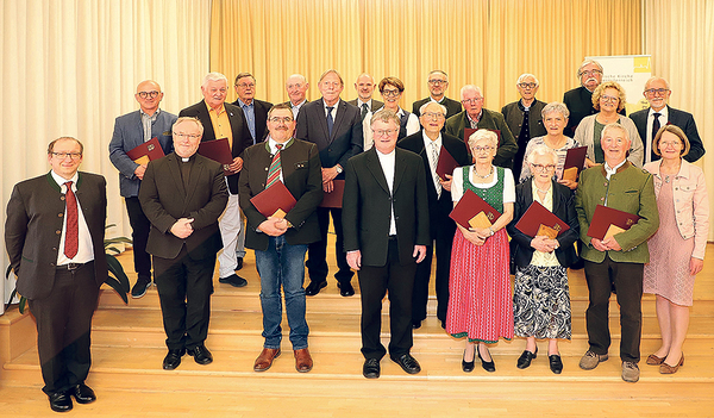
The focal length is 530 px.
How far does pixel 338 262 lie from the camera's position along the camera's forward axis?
4.05 metres

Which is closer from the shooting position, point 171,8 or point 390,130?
point 390,130

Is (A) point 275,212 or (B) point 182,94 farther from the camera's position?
(B) point 182,94

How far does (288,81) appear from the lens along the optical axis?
4031 millimetres

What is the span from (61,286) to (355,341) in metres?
1.84

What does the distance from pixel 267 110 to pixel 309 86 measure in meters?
3.18

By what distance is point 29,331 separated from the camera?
3605 millimetres

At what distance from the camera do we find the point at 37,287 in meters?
2.89

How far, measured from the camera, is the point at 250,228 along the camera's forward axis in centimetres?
317

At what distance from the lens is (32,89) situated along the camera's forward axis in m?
3.78

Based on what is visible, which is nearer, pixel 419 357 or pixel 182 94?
pixel 419 357

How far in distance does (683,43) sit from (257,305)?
19.8 ft

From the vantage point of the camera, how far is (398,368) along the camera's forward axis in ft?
11.0

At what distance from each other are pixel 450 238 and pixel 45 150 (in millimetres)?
3016

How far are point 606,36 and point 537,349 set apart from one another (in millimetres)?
5432

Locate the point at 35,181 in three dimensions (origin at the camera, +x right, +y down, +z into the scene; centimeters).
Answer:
(-180, -15, 294)

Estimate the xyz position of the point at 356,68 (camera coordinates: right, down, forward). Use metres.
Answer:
(-0.01, -1.99, 7.47)

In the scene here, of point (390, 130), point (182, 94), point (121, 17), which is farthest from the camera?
point (182, 94)

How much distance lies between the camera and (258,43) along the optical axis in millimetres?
7484

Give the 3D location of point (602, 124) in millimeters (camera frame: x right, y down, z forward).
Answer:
(1739, -598, 3730)

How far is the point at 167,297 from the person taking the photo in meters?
3.23

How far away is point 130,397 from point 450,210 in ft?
7.54

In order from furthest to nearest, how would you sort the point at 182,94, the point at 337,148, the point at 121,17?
the point at 182,94
the point at 121,17
the point at 337,148
